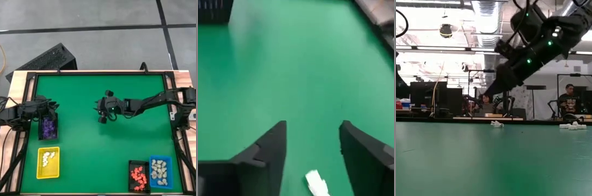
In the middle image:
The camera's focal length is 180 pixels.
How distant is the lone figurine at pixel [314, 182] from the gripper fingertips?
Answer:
10.6 centimetres away.
